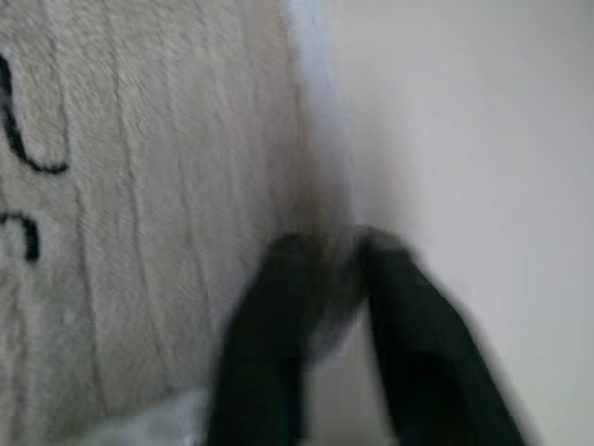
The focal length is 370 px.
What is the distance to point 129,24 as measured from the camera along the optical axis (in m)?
0.086

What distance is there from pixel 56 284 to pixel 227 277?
0.119 feet

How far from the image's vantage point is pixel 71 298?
0.251 feet

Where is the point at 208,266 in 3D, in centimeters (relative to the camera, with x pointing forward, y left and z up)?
(8.7, 2.0, -1.0)

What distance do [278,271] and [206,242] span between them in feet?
0.078

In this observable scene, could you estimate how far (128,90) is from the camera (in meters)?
0.085

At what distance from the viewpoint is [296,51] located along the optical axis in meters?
0.100

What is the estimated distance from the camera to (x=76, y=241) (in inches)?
3.11

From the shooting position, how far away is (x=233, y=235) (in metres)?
0.091

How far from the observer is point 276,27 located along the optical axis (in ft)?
0.324

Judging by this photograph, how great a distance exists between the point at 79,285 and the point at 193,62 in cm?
6.0

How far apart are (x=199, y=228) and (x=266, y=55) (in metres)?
0.050

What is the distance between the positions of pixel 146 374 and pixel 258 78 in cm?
7.8

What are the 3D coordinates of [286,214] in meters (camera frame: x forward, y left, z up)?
(0.095, 0.002, 0.002)

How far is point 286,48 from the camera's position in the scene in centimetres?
9.9

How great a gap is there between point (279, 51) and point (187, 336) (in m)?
0.077

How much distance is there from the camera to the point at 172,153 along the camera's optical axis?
88mm

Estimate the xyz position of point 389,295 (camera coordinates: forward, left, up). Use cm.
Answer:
(7.1, -1.9, -1.4)
